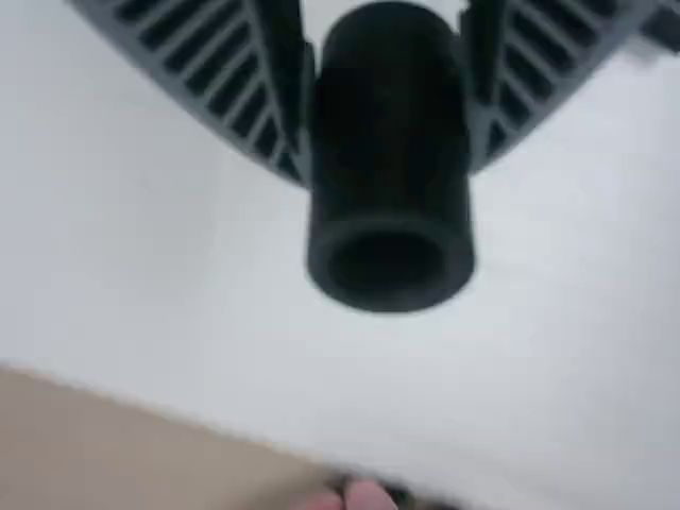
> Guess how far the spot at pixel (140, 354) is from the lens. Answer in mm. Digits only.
316
